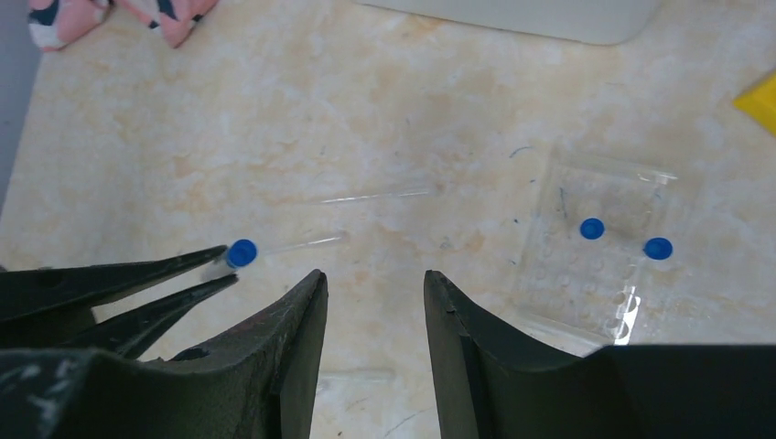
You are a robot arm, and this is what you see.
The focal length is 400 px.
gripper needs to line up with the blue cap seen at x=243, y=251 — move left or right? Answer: left
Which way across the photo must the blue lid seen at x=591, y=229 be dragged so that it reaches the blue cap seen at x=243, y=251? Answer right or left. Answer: left
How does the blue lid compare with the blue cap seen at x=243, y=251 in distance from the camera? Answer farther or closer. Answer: farther
